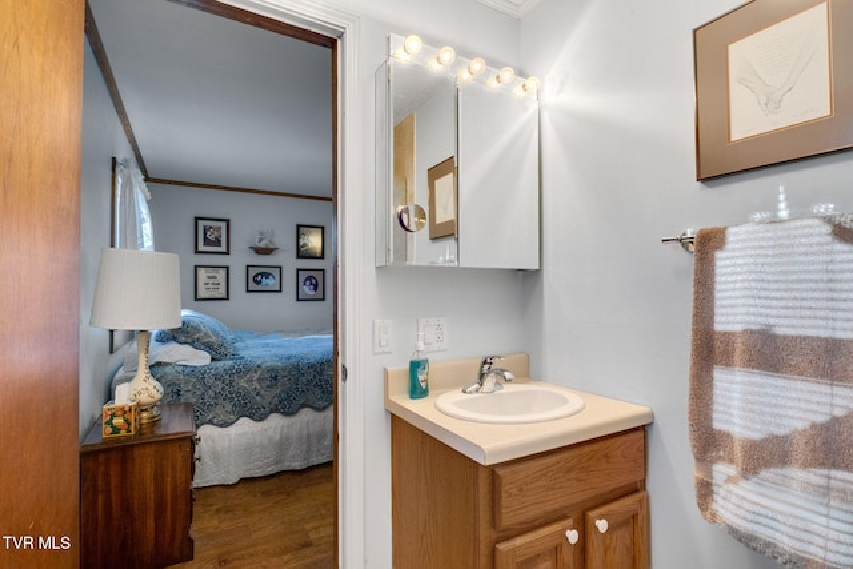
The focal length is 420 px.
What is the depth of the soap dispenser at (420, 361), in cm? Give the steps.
Edges: (419, 332), (418, 399)
Real size ≈ 22.7 cm
Apparent size = √((419 − 418)² + (399 − 332)²) = 67 px
Distance from the camera = focal length × real size ÷ apparent size = 420 × 22.7 ÷ 67 = 142.3 cm
